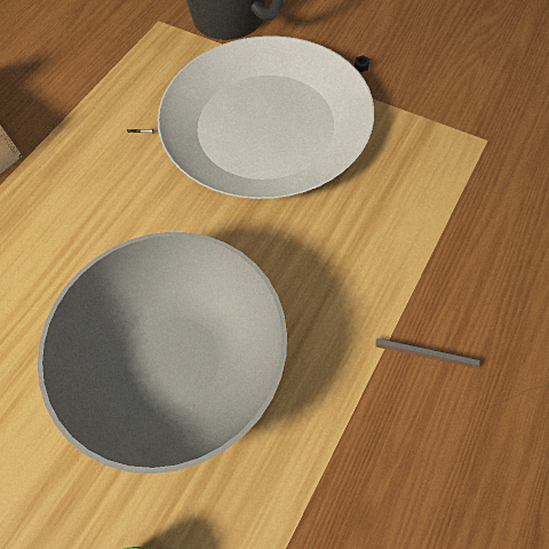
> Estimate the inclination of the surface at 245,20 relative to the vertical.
Roughly 7 degrees.
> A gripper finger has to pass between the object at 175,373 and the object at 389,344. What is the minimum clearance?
Roughly 6.9 centimeters.
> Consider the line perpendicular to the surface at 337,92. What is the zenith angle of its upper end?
Roughly 28 degrees.
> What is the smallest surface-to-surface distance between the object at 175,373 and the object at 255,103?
Roughly 5.8 centimeters.
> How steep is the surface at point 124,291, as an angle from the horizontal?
Roughly 47 degrees.
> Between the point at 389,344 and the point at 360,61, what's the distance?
Roughly 26.9 centimeters.
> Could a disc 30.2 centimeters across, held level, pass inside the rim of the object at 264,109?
No.
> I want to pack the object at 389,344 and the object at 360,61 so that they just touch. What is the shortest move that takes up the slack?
Roughly 25.2 centimeters.
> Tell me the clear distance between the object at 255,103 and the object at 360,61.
Roughly 1.9 centimeters.
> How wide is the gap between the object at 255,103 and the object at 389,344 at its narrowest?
Roughly 11.9 centimeters.
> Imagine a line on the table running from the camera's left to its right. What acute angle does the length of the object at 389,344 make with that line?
Roughly 13 degrees.
